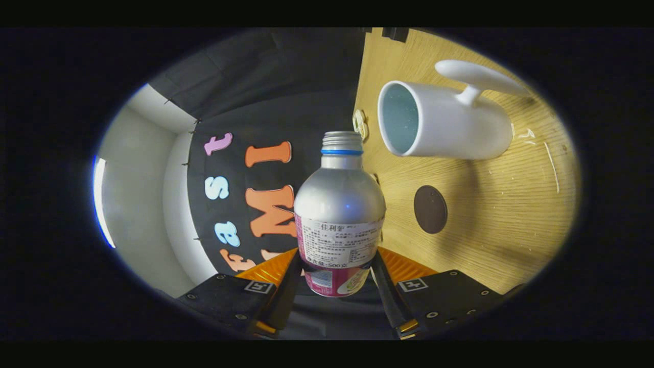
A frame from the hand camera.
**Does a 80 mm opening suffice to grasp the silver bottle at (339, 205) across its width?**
yes

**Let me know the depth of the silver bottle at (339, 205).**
91 mm

